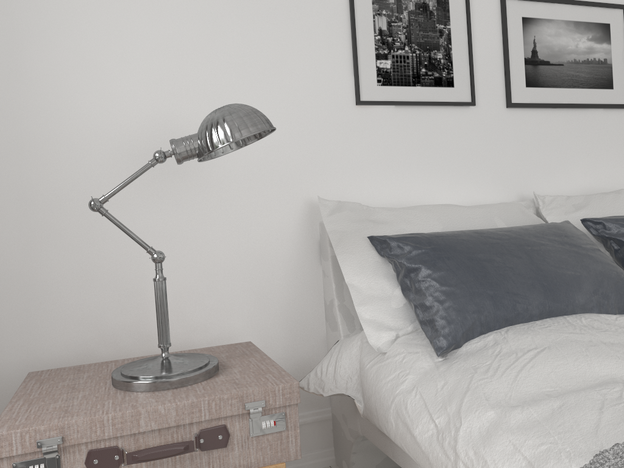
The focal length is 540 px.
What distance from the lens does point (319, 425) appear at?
204cm

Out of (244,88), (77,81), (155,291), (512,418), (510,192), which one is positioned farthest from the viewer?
(510,192)

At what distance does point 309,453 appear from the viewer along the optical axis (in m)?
2.02

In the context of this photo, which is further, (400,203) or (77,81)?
(400,203)

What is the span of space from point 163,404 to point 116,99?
1091mm

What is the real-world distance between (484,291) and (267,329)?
82cm

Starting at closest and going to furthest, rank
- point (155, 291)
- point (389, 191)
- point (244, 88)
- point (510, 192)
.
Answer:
point (155, 291) → point (244, 88) → point (389, 191) → point (510, 192)

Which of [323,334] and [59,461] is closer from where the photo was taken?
[59,461]

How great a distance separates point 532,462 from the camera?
0.99 metres

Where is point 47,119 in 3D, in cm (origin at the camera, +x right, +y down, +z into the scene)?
(-85, -37, 174)

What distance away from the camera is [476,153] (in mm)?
2285

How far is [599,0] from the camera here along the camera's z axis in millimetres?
2510

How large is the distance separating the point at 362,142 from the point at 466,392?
3.73ft

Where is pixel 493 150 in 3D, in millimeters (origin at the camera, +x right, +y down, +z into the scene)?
(776, -359, 2314)

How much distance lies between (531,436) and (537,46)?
191 centimetres

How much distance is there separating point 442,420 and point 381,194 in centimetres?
108

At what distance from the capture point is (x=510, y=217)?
2028 mm

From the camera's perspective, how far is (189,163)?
189 cm

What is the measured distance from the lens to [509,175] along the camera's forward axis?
234 cm

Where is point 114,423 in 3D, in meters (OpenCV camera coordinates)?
(-0.42, 0.40, 1.14)

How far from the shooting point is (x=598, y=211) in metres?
2.15

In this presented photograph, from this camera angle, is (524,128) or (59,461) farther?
(524,128)

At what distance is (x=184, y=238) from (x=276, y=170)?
16.4 inches
